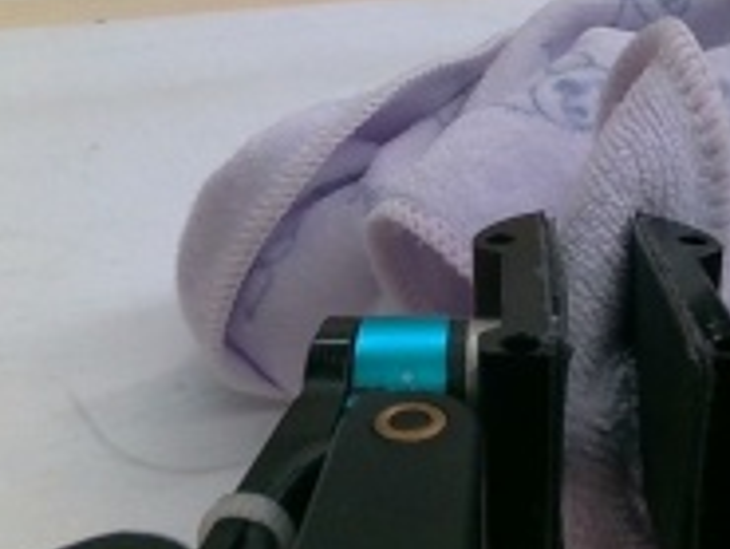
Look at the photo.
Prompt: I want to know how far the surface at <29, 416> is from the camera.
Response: 21 cm, roughly.

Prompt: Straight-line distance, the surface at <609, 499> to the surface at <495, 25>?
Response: 38 cm

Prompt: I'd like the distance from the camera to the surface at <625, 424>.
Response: That's 10 cm.

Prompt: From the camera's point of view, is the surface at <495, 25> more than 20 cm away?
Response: Yes

